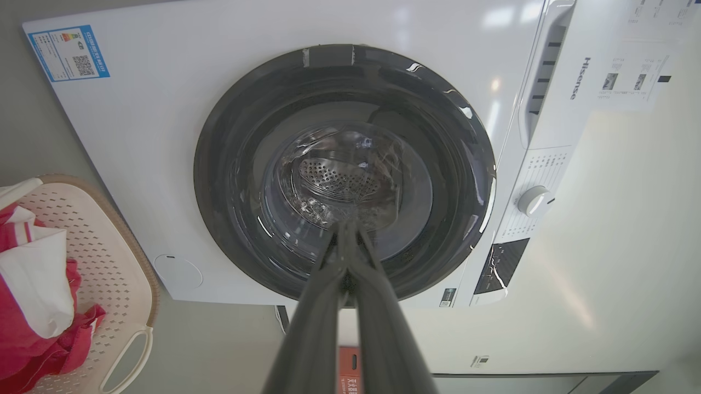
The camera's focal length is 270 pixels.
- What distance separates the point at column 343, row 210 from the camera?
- ~513 millimetres.
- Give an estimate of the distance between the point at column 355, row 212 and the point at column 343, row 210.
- ~22 millimetres.
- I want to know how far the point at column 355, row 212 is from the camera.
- ~513 millimetres.
